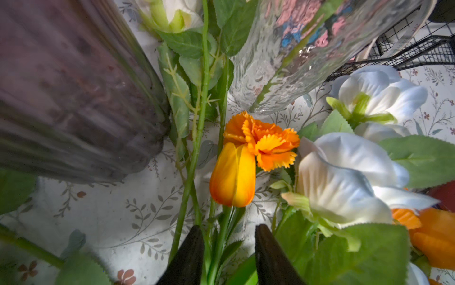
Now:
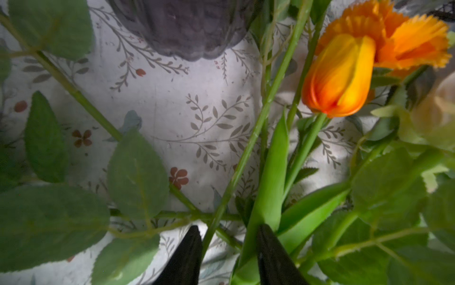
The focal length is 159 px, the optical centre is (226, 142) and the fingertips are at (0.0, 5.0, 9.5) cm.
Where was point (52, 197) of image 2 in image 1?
out of view
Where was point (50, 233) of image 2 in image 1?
out of view
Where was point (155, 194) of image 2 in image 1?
out of view
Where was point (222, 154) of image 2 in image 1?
[164, 243]
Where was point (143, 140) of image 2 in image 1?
[84, 259]
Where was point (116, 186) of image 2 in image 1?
out of view
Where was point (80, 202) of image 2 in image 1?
out of view
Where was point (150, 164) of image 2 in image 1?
[92, 280]
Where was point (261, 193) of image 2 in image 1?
out of view
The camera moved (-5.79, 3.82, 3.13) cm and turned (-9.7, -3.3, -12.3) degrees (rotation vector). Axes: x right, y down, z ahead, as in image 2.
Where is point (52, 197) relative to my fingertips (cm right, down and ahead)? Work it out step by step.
Same point in image 1: out of view, so can't triangulate
Depth: about 7.9 cm
Right of the camera: about -8.7 cm
Down from the camera: about 2.5 cm
Offset = (right, down, depth) - fingertips = (-8.7, 2.5, 7.9) - (0.0, 5.0, 9.5) = (-8.7, -2.5, -1.6) cm
Would closing now pinch that exact spot? no
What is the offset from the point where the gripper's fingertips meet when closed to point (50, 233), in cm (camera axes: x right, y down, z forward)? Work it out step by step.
Same point in image 1: out of view, so can't triangulate
Depth: about 7.9 cm
Right of the camera: about -8.8 cm
Down from the camera: about 4.2 cm
Offset = (right, down, depth) - fingertips = (-8.8, 4.2, 7.9) - (0.0, 5.0, 9.5) = (-8.8, -0.8, -1.6) cm
Would closing now pinch that exact spot? no
